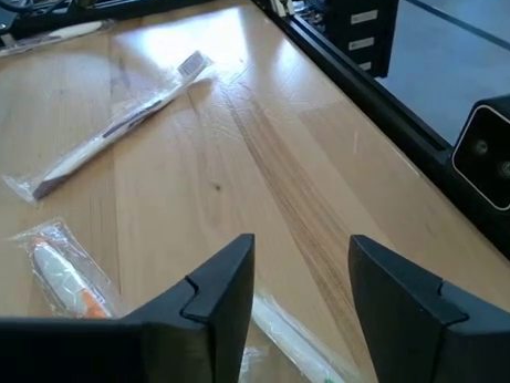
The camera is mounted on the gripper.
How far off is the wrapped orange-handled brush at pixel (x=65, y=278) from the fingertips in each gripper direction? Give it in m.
left 0.114, down 0.051, forward 0.059
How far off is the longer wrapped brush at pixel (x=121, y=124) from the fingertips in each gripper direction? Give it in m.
left 0.125, up 0.006, forward 0.181
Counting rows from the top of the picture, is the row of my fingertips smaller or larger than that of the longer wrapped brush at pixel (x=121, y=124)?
larger
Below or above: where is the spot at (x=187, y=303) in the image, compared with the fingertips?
below
